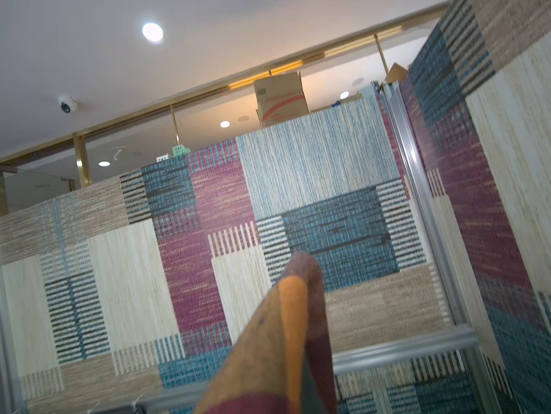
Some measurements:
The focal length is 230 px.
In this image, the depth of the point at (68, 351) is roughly 66.4 centimetres.
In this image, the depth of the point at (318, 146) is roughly 61.1 centimetres.
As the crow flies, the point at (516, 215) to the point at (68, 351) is 105.2 centimetres.
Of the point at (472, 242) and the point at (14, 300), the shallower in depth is the point at (472, 242).
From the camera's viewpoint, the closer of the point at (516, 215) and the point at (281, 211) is the point at (516, 215).
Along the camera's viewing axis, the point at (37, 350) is 67.5 centimetres out.
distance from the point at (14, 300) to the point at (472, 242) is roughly 117.7 centimetres
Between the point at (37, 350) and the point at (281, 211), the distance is 78.0 centimetres.
